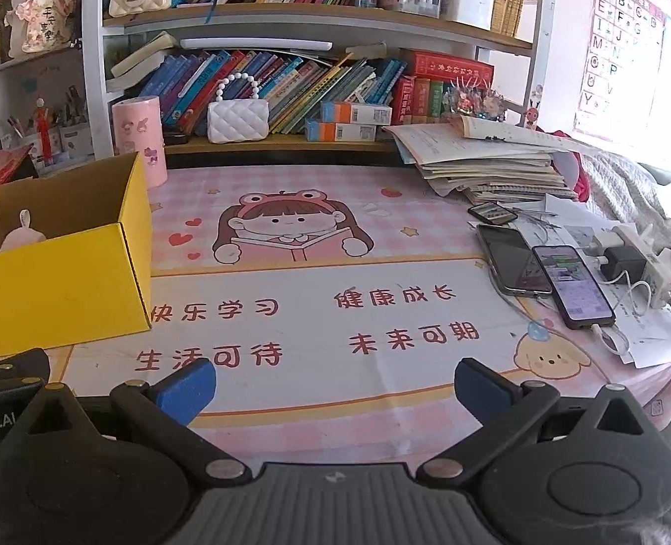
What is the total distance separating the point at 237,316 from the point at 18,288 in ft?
0.736

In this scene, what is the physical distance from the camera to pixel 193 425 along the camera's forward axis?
0.845ft

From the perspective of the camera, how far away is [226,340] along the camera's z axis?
0.335 m

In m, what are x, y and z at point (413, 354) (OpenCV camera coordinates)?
(0.074, 0.078, 0.339)

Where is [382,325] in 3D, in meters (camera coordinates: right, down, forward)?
(0.047, 0.053, 0.370)

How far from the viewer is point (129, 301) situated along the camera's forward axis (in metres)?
0.306

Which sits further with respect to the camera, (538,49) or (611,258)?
(538,49)

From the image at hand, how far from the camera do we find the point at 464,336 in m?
0.363

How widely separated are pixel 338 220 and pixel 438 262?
6.39 inches

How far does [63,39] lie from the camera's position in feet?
1.683

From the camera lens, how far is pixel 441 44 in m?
0.869

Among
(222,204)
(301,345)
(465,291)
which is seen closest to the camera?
(301,345)

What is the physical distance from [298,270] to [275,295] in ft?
0.174

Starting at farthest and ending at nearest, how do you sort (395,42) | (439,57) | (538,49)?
(395,42)
(439,57)
(538,49)

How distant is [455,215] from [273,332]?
0.392 metres

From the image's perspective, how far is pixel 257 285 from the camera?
1.331 ft

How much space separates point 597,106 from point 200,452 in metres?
1.545

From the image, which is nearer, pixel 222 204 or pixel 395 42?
pixel 222 204

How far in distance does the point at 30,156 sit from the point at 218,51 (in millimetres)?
518

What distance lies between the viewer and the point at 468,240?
52.9 cm

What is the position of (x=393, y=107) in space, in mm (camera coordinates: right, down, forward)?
(133, -381, 789)

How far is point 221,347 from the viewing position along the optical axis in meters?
0.327

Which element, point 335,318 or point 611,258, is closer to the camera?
point 335,318
